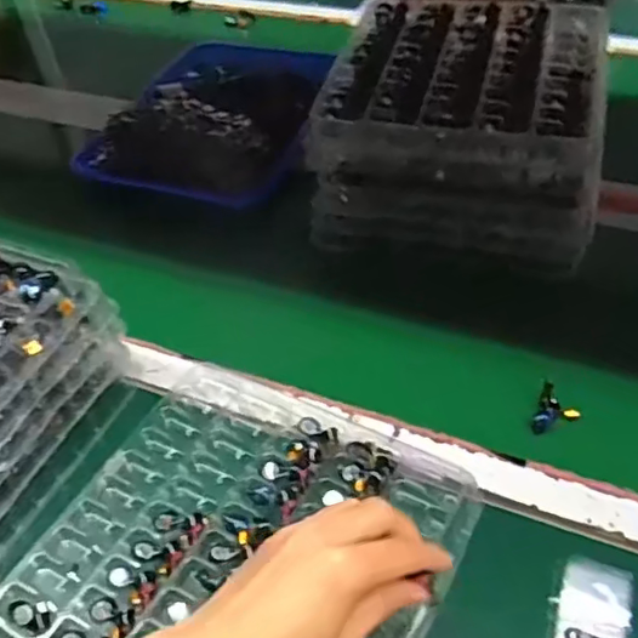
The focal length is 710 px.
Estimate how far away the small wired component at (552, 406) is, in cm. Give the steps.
Edge pixels: (543, 384), (579, 420)
Actual size ≈ 4.1 cm
Size in pixels = √((579 − 543)² + (420 − 384)²) = 51 px
Depth = focal length × actual size / size in pixels = 710 × 4.1 / 51 = 57.1 cm
